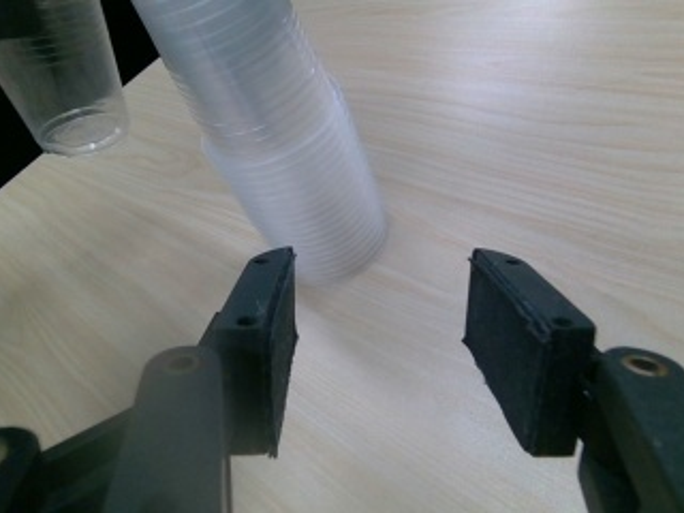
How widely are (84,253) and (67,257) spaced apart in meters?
0.017

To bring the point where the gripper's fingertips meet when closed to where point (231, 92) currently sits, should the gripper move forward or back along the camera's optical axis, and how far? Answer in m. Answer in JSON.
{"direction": "forward", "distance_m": 0.068}

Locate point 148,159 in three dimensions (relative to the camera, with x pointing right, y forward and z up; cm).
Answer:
(-17.5, 42.0, 8.8)

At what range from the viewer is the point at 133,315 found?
30.1cm

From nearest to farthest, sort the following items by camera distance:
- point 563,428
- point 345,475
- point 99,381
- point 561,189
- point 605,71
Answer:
1. point 563,428
2. point 345,475
3. point 561,189
4. point 99,381
5. point 605,71

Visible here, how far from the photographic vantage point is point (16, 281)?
0.371 meters

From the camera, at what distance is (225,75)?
6.92 inches

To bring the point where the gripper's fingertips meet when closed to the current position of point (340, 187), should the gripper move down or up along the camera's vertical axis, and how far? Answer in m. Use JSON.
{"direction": "up", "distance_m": 0.040}

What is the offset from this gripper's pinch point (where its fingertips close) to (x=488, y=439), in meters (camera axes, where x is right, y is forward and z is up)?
(0.051, 0.076, -0.068)

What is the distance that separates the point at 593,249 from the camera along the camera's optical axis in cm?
22.5

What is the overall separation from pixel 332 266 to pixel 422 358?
0.070m

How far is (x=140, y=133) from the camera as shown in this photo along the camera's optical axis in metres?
0.458

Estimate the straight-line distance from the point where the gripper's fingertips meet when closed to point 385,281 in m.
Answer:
0.142

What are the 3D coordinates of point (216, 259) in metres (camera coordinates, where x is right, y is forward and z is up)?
(-0.083, 0.308, -0.002)

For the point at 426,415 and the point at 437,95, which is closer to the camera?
the point at 426,415

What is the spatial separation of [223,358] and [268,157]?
0.451 ft

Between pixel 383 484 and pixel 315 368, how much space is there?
65 millimetres

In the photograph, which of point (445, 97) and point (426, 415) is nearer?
point (426, 415)

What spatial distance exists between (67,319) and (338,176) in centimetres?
22.9

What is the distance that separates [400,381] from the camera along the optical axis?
21.6 centimetres

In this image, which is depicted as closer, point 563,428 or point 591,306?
point 563,428

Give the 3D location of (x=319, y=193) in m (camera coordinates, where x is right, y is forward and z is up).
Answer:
(-0.010, 0.218, 0.030)

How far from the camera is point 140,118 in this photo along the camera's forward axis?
47.8 cm

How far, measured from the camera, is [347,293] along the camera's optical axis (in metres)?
0.256

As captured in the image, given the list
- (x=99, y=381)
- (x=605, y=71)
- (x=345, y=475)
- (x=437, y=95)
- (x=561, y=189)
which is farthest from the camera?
(x=437, y=95)

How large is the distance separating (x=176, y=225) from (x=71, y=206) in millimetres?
139

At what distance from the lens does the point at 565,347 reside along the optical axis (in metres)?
0.069
